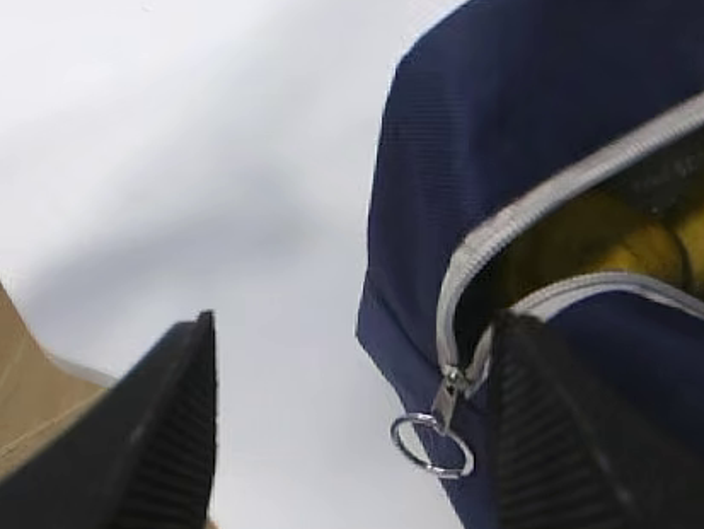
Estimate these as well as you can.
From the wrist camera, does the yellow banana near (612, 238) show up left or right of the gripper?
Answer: Right.
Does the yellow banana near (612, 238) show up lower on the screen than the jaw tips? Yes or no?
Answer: No.
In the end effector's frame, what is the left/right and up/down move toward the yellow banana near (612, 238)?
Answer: 98 millimetres to the right / 66 millimetres down.
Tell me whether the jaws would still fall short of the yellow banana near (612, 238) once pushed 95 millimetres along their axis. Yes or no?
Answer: Yes.
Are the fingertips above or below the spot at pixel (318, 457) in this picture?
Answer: Above.
